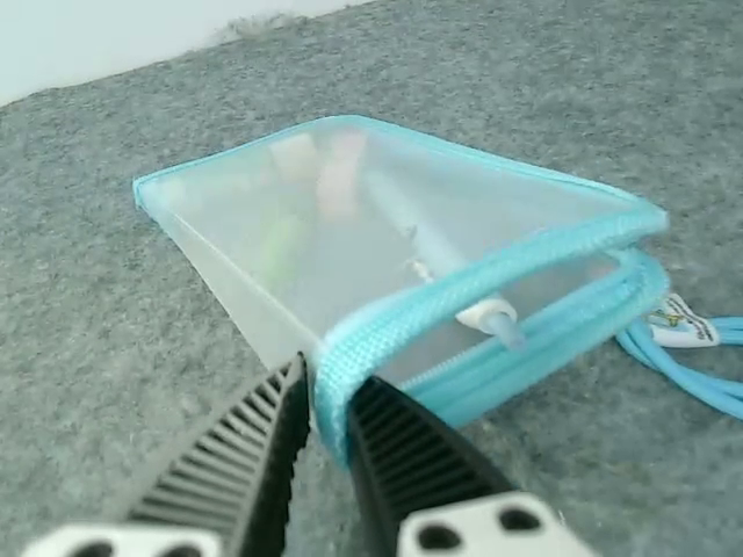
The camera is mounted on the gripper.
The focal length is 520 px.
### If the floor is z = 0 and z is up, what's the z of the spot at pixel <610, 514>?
0.0 in.

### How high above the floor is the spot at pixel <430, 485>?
3.9 in.

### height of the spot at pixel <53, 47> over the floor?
1.1 in.

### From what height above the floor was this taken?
7.4 in.

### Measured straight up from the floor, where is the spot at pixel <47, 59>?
0.8 in.

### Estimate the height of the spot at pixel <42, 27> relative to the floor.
1.7 in.

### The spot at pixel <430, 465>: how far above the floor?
3.8 in.

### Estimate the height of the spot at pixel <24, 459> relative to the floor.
0.0 in.

